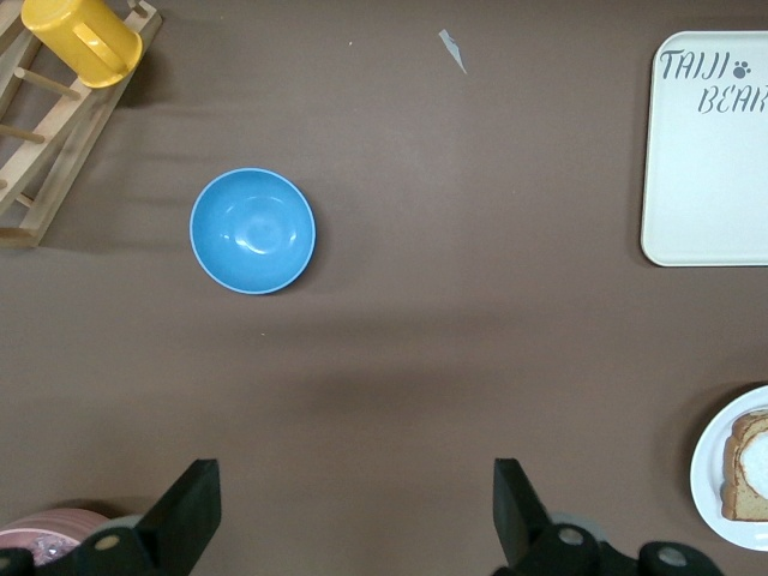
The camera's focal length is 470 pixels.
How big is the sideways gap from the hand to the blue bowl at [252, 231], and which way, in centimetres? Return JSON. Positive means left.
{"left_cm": 15}

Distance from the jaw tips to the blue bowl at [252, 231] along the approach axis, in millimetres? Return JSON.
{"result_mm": 387}

